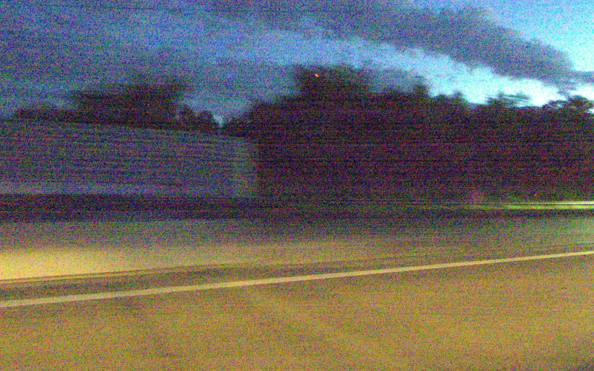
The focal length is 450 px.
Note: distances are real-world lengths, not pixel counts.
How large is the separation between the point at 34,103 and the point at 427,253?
35.6 meters

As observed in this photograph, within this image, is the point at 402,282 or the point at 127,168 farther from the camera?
the point at 127,168

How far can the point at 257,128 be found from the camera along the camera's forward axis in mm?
37692

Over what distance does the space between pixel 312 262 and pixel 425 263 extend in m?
2.41

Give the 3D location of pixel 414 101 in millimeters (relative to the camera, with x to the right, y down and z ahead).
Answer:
(10325, -7122, 40136)

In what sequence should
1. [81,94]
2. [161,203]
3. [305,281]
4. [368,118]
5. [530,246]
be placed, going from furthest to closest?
1. [368,118]
2. [81,94]
3. [161,203]
4. [530,246]
5. [305,281]

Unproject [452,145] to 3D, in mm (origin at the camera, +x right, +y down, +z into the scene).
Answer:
(16269, -4018, 47411)

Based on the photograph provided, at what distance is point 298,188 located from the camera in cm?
3521

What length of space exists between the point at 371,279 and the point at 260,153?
1239 inches

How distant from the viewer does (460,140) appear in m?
48.0

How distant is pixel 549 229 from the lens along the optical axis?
44.1ft

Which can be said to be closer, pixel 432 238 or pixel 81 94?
pixel 432 238

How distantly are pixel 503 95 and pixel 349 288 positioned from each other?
59827mm

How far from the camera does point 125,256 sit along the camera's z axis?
24.0ft

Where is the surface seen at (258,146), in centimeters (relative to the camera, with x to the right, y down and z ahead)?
(-337, -324, 3946)

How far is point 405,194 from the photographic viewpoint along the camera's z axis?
4027cm

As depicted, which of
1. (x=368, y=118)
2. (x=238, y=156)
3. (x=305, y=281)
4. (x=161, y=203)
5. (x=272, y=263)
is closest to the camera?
(x=305, y=281)

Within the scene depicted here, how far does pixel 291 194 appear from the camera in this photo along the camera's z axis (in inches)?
1331

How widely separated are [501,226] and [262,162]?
26.3 metres

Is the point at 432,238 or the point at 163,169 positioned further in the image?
the point at 163,169

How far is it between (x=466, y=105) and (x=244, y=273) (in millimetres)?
53951

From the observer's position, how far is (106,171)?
25.1m

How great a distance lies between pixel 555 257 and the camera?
10765mm
